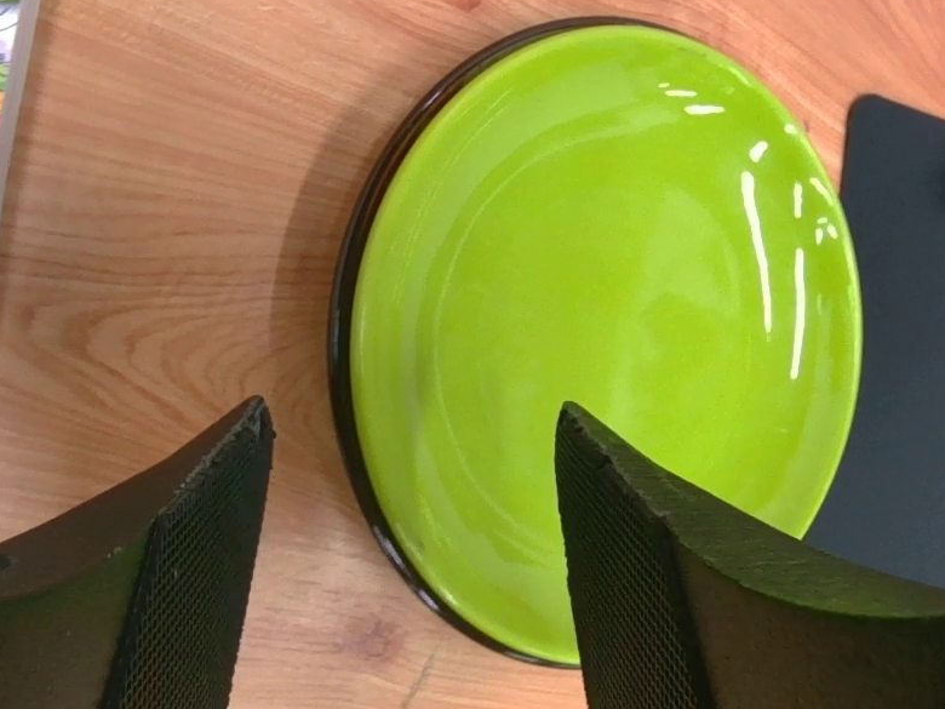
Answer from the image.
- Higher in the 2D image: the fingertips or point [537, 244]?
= point [537, 244]
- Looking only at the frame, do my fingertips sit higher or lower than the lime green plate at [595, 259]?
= lower
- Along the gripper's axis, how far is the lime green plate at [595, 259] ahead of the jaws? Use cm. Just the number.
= 6
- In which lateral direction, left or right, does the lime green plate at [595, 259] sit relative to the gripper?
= right
